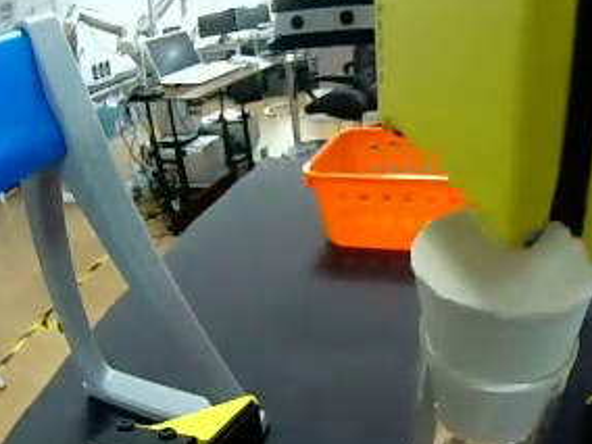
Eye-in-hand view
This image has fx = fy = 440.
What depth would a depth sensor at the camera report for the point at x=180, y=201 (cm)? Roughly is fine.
243 cm
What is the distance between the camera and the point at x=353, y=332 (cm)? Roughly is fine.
35 cm
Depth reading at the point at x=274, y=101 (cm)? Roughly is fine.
475 cm
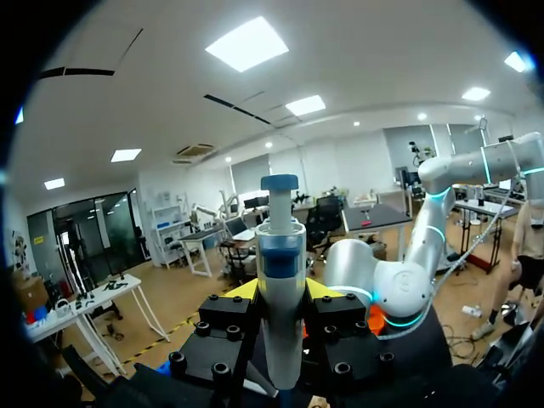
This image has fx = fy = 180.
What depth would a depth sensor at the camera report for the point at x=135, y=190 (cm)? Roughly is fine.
386 cm
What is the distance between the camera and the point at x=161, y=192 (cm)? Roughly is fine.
404 cm
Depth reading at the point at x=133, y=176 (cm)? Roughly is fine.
369 cm
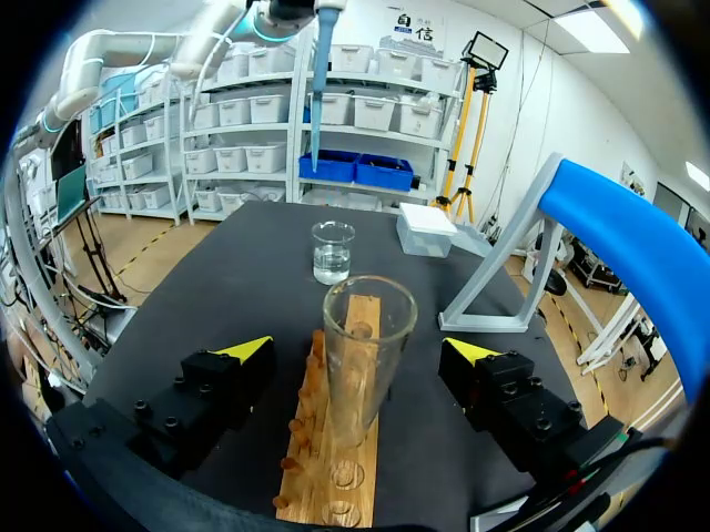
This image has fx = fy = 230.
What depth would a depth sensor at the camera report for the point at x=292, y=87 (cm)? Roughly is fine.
131 cm
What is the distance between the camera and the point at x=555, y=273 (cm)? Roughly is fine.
128 cm
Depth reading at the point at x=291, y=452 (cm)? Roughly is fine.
14 cm
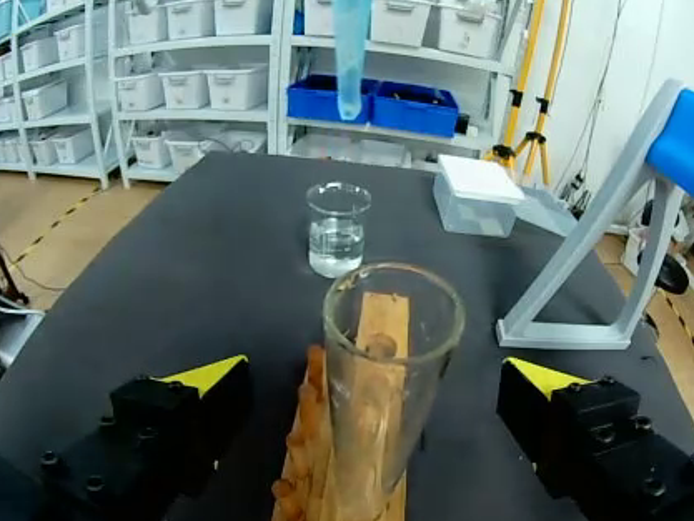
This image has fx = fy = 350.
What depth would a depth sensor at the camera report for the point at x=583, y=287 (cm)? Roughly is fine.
38 cm
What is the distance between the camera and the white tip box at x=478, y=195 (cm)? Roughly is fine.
42 cm
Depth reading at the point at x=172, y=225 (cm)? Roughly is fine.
43 cm
